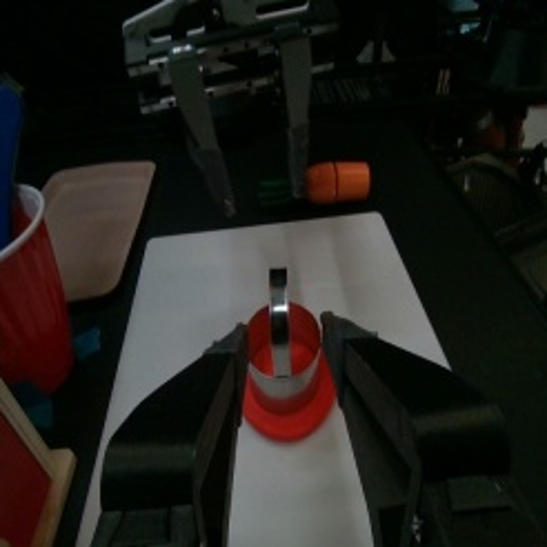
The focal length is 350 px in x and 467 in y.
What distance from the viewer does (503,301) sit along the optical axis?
0.314 m

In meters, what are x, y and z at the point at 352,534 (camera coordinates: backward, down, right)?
(-0.204, 0.118, 0.047)

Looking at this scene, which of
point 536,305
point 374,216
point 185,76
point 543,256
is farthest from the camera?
point 543,256

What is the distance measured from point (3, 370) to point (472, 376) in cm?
34.1

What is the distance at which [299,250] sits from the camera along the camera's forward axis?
0.371 m

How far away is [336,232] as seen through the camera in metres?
0.387

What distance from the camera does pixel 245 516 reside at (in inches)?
8.44

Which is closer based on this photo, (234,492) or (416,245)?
(234,492)

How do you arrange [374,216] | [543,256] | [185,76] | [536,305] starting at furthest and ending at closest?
1. [543,256]
2. [374,216]
3. [536,305]
4. [185,76]

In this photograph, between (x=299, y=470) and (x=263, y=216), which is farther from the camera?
(x=263, y=216)

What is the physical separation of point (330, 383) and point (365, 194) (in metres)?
0.219

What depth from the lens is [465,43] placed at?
0.634 m

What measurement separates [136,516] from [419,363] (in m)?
0.074

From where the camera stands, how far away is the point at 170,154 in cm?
52.6

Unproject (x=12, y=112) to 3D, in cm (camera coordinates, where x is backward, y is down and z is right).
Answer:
(-25.3, -8.7, -18.8)

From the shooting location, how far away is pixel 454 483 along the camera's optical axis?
2.75 inches

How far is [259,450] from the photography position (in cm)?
24.0

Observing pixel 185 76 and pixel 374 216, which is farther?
pixel 374 216

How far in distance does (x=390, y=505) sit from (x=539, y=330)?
0.275m

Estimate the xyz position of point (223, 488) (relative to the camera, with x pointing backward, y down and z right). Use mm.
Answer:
(-105, 49, -15)

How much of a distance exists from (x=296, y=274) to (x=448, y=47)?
56.5cm

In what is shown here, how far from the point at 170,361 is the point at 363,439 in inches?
8.38

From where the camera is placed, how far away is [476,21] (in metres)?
0.643
